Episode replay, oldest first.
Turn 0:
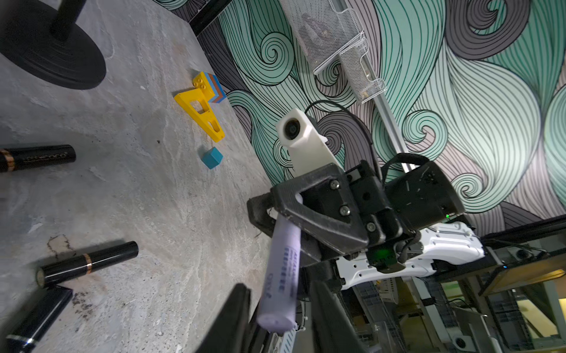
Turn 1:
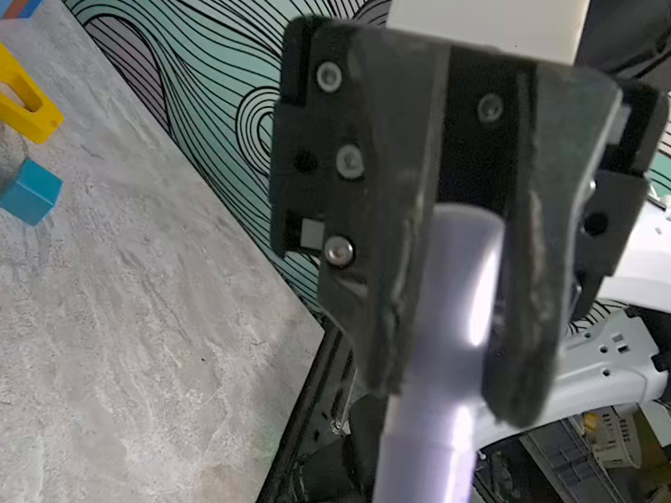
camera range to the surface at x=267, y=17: 67.5 cm.
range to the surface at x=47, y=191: 43.4 cm.
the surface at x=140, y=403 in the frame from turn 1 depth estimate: 42.7 cm.
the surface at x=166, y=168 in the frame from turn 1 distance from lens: 62.5 cm.
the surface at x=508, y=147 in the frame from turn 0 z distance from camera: 53.7 cm.
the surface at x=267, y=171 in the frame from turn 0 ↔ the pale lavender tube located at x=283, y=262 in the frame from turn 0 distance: 67.6 cm.
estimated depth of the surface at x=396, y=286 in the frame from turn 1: 8.9 cm.
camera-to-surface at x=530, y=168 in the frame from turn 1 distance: 10.1 cm.
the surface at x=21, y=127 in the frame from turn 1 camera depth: 48.4 cm.
